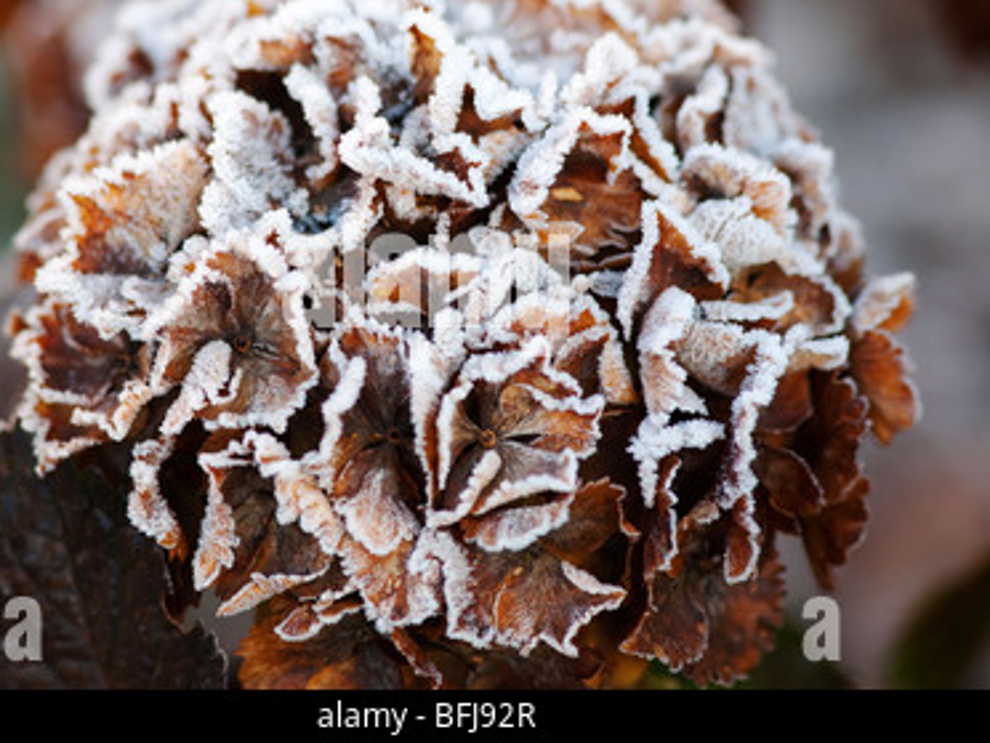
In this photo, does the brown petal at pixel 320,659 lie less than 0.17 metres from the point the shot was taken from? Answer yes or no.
no
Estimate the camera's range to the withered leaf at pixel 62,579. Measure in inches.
approx. 11.8 inches
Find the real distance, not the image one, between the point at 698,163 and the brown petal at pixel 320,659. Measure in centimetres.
approx. 10.1 centimetres
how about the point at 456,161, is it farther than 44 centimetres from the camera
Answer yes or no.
no
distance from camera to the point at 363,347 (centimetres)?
approx. 26.2 centimetres
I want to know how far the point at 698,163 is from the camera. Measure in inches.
approx. 11.0 inches
